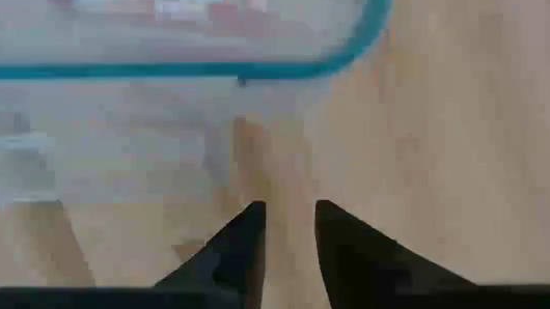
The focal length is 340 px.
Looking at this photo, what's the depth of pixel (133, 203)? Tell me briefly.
176 mm or so.
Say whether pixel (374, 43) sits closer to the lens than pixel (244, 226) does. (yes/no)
no
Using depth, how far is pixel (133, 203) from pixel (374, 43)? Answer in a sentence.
They're about 155 mm apart.
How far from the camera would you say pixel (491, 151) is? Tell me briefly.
Depth: 195 mm.
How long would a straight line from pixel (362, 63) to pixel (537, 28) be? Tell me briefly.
Around 102 mm, point to point.
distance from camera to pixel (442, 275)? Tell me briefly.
Looks like 62 mm.
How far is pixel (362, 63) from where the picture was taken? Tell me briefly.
Somewhere near 184 mm.
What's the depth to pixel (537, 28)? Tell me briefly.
Estimated at 193 mm.
